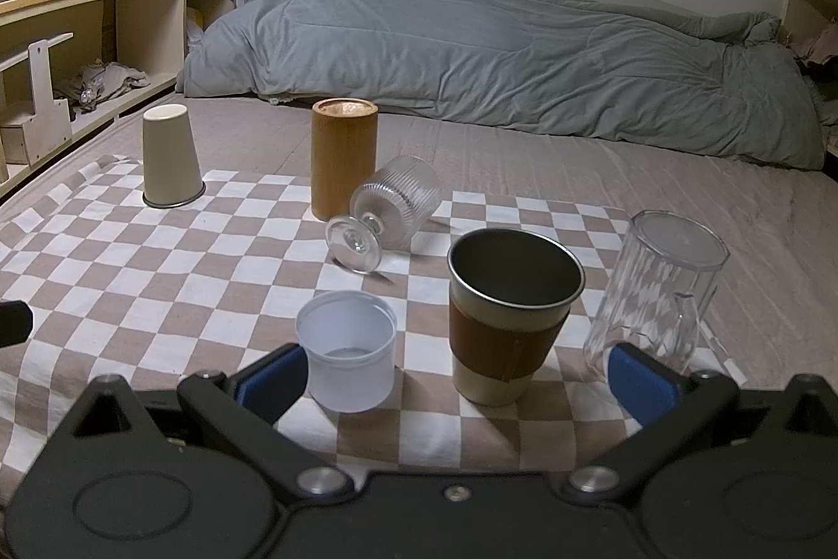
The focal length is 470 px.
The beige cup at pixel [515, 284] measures 70 millimetres across.
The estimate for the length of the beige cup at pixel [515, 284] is 114 millimetres.
